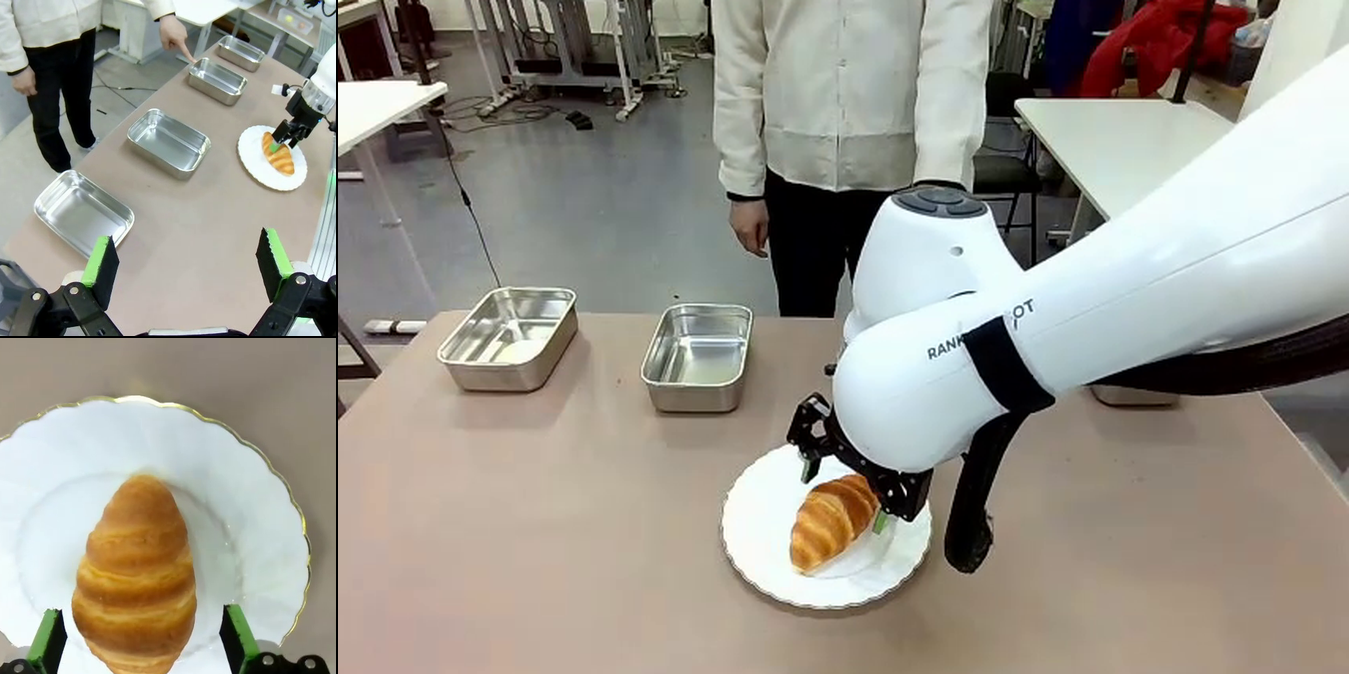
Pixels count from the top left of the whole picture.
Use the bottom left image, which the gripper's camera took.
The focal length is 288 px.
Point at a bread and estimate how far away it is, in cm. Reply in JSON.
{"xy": [136, 577], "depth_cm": 12.9}
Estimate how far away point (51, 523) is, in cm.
16.0
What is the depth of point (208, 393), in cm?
12.1
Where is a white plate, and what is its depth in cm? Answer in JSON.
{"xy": [33, 482], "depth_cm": 14.6}
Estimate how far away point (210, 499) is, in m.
0.135
